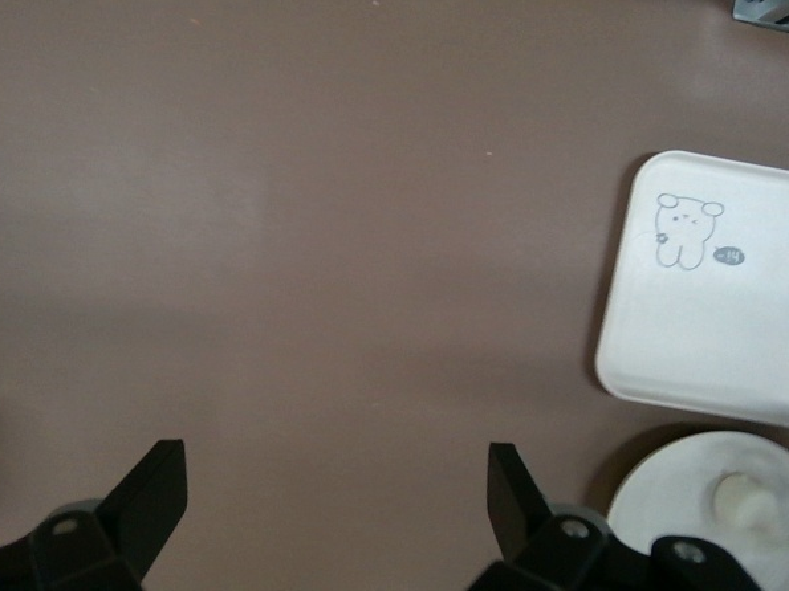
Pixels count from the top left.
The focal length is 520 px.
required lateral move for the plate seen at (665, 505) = right
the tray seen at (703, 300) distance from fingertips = 42.7 centimetres
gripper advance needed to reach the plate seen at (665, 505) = 29.1 centimetres
